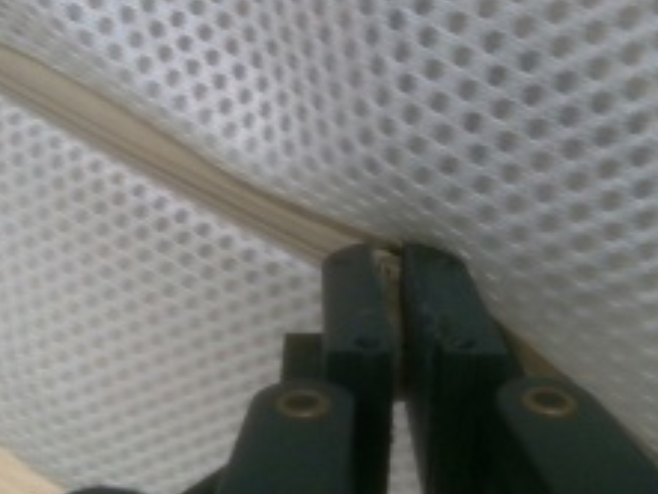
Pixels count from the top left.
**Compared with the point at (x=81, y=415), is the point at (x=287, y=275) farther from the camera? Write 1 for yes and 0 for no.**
0

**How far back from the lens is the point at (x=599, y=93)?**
0.088 metres

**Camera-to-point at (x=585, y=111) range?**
0.090 metres

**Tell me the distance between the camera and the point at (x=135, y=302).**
0.130 metres

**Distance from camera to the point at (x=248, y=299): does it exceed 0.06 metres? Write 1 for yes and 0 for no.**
1

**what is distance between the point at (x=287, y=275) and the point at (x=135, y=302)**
0.037 metres

